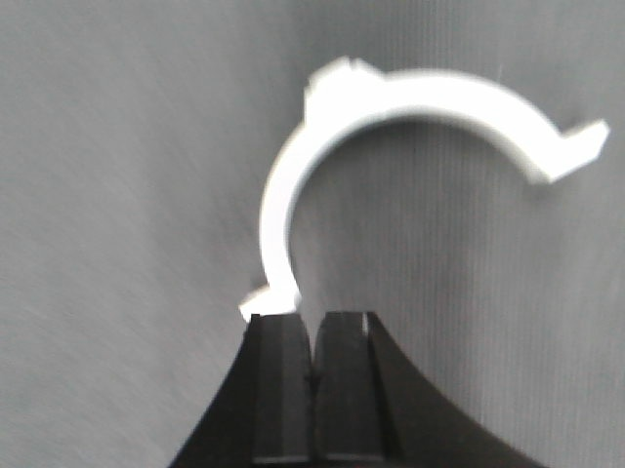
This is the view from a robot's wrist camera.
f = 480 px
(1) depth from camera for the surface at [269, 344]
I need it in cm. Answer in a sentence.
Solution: In this image, the depth of the surface at [269, 344] is roughly 9.4 centimetres.
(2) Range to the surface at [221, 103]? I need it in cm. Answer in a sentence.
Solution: The distance between the lens and the surface at [221, 103] is 19.7 centimetres.
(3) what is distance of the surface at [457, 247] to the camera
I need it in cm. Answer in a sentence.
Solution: The distance from the camera to the surface at [457, 247] comes out to 19.8 centimetres.
